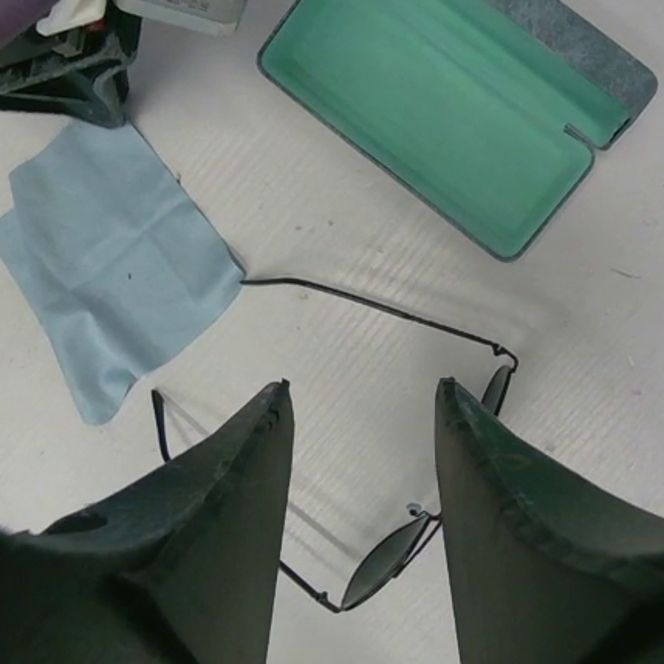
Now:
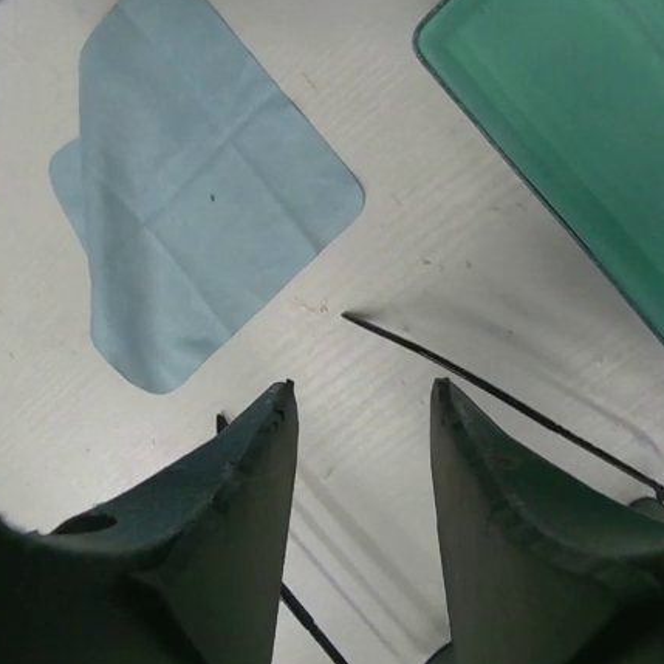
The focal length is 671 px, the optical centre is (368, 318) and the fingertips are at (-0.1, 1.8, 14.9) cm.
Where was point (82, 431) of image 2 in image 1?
[37, 436]
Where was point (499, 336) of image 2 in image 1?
[366, 272]
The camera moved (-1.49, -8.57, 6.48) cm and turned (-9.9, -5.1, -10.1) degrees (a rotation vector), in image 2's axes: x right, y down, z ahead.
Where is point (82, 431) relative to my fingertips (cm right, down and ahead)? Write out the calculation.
Same point in image 1: (37, 436)
Lens distortion: small
Without the rotation = (37, 436) rotated by (9.9, 5.1, 10.1) degrees = (106, 265)
Parallax in y = 265 − 431 = -166 px
Pixels from centre = 265 − 318 = -53 px
Depth = (focal length × move down − pixels from centre × move ahead) ÷ parallax = (671 × (-8.57) − (-53) × 6.48) ÷ (-166) = (-5750.47 − (-343.44)) ÷ (-166) = -5407.03 ÷ (-166) = 32.6 cm
Right of the camera = (x − centre x) × depth ÷ focal length = (82 − 368) × 32.6 ÷ 671 = -13.9 cm
Down from the camera = (y − centre y) × depth ÷ focal length = (431 − 318) × 32.6 ÷ 671 = 5.5 cm
Offset = (right, down, depth) − fingertips = (-13.9, 5.5, 32.6) − (-0.1, 1.8, 14.9) = (-13.8, 3.7, 17.7) cm
Between the fingers? no
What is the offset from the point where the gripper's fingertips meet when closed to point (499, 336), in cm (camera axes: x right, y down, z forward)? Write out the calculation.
Same point in image 1: (366, 272)
Lens distortion: small
Without the rotation = (366, 272) rotated by (9.9, 5.1, 10.1) degrees = (445, 159)
Parallax in y = 159 − 336 = -177 px
Pixels from centre = 159 − 318 = -159 px
Depth = (focal length × move down − pixels from centre × move ahead) ÷ parallax = (671 × (-8.57) − (-159) × 6.48) ÷ (-177) = (-5750.47 − (-1030.32)) ÷ (-177) = -4720.15 ÷ (-177) = 26.7 cm
Right of the camera = (x − centre x) × depth ÷ focal length = (499 − 368) × 26.7 ÷ 671 = 5.2 cm
Down from the camera = (y − centre y) × depth ÷ focal length = (336 − 318) × 26.7 ÷ 671 = 0.7 cm
Offset = (right, down, depth) − fingertips = (5.2, 0.7, 26.7) − (-0.1, 1.8, 14.9) = (5.3, -1.1, 11.8) cm
Between the fingers? no
